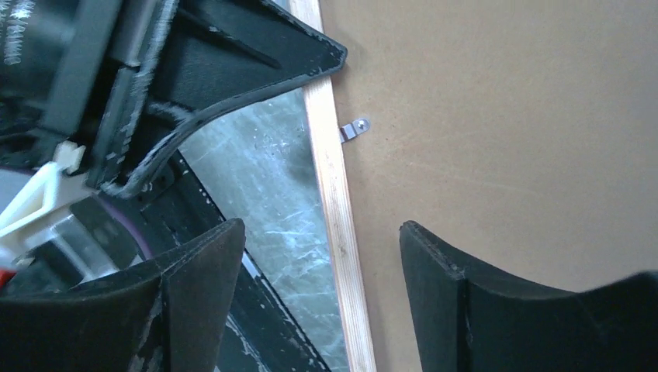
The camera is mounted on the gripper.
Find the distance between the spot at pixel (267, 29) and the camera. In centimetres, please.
Depth: 15.3 cm.
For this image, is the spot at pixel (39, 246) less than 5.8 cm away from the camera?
nope
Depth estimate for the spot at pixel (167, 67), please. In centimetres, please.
Close to 13.8 cm.
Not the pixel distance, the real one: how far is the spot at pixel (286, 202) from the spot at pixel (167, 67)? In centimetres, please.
Roughly 21.2 cm in a straight line.
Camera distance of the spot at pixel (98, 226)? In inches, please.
It's about 6.7 in away.
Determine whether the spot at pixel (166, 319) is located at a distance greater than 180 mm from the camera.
nope
